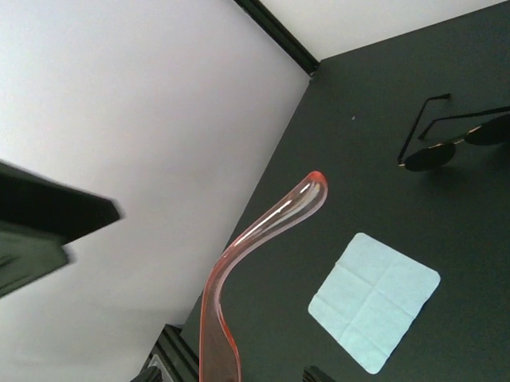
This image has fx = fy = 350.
Could you tell me the width of the pale blue cleaning cloth? Roughly 0.128 metres.
Depth estimate for the pale blue cleaning cloth, please. Roughly 0.434 metres.
